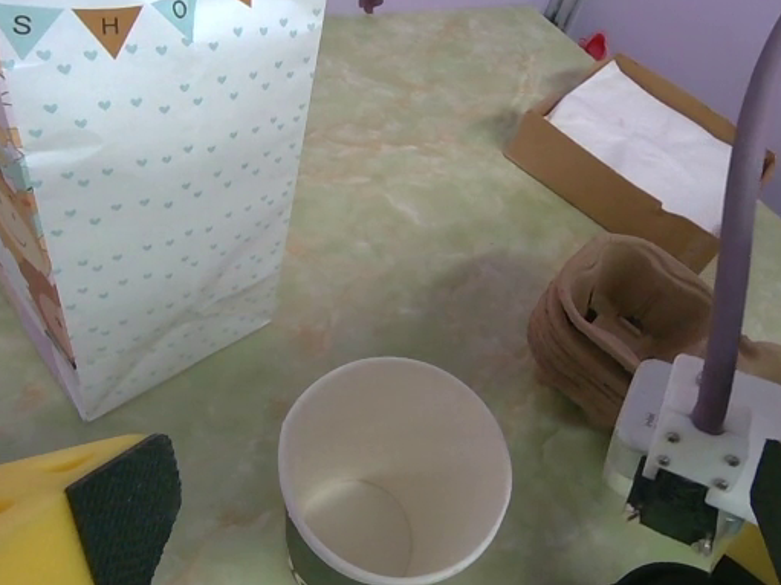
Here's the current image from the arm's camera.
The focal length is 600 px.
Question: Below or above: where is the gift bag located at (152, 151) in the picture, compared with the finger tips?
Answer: above

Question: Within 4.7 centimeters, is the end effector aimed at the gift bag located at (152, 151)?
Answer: no

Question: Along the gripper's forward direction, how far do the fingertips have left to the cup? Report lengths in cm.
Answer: 14.4 centimeters

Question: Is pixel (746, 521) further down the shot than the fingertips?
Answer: yes

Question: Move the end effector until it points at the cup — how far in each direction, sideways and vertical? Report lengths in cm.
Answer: 3.6 centimeters left, then 19.0 centimeters down

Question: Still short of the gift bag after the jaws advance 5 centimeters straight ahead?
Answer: yes

